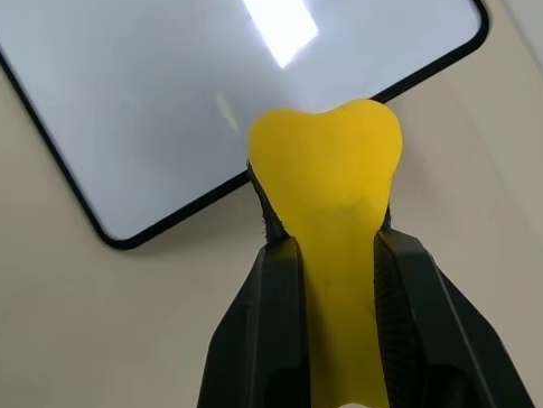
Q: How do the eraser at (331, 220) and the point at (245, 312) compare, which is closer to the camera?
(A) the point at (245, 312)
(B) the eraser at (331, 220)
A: A
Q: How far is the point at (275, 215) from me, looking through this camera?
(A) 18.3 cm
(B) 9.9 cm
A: B
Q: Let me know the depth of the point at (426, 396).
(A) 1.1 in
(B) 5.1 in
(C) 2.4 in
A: C
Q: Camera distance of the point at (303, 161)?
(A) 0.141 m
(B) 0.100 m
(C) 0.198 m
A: B
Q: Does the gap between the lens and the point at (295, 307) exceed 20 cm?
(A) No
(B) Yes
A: A
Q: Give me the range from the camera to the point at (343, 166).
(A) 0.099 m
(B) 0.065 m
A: A
